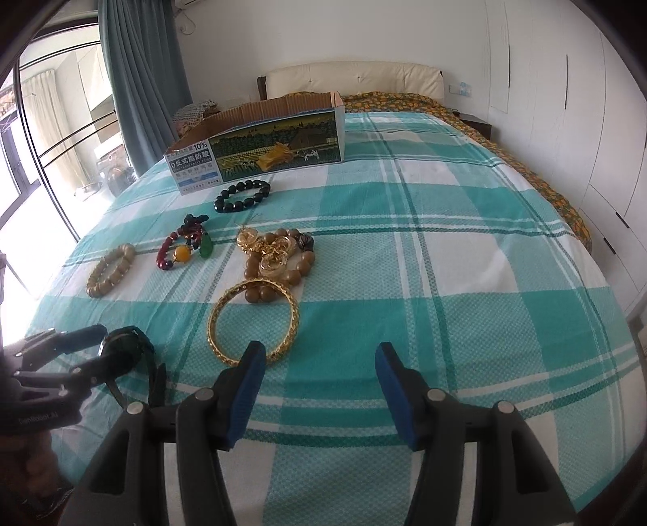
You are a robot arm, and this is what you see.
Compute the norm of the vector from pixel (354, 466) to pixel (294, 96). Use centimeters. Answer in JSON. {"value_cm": 55.4}
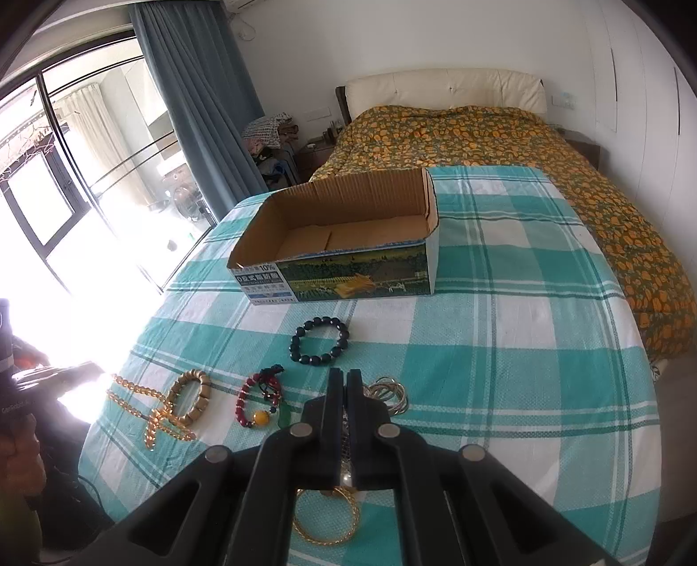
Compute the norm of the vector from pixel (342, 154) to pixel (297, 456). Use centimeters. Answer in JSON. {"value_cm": 194.8}
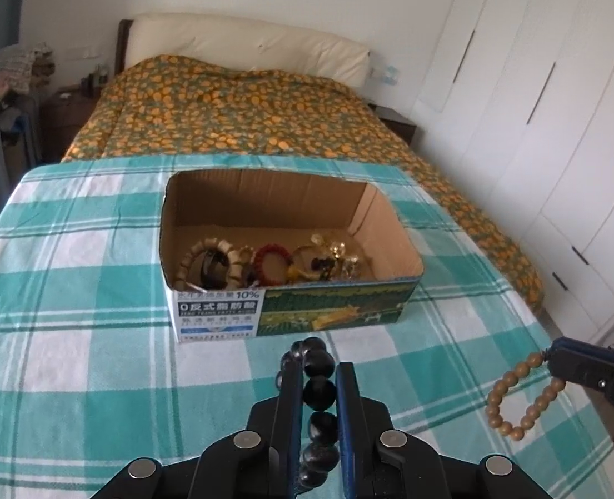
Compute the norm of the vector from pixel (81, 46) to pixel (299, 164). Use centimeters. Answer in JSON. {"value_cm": 211.6}
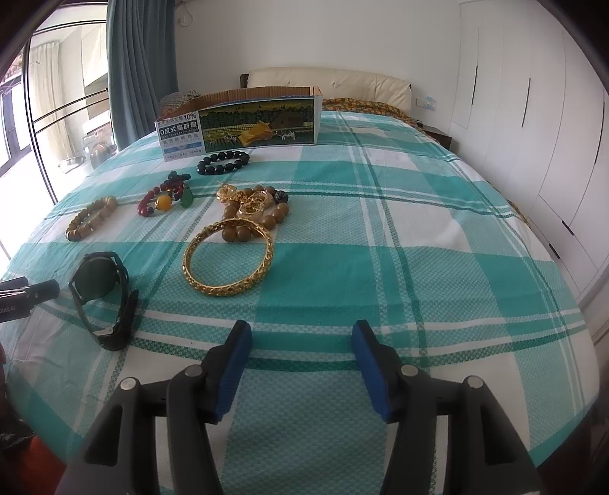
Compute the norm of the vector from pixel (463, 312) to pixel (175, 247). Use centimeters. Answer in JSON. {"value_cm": 22.6}
